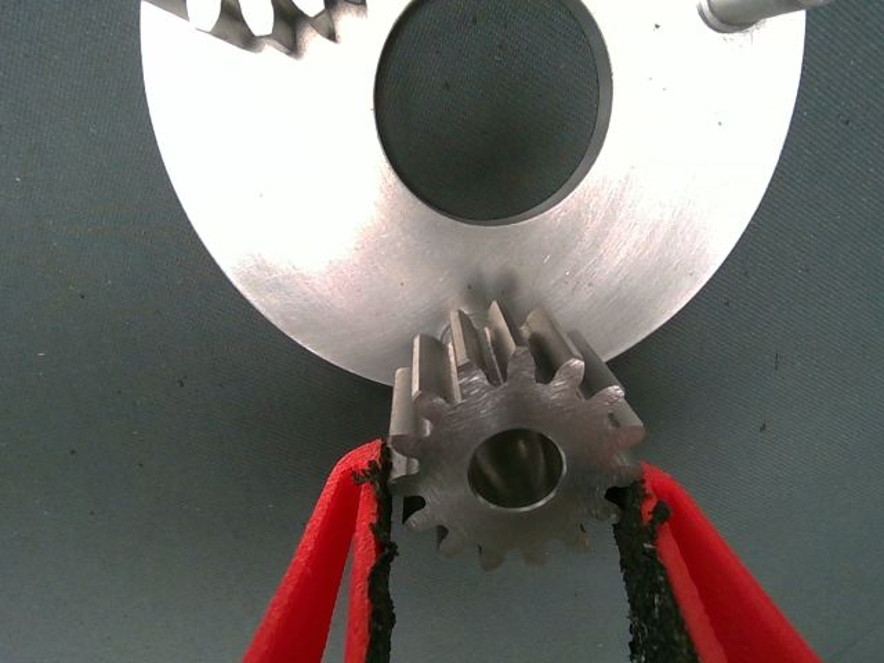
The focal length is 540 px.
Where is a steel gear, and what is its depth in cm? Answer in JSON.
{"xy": [504, 380], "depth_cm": 8.0}
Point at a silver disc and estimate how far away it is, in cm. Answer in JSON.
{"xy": [293, 194], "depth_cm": 11.2}
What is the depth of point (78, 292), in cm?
12.1
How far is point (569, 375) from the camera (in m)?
0.080
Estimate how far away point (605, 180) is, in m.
0.119
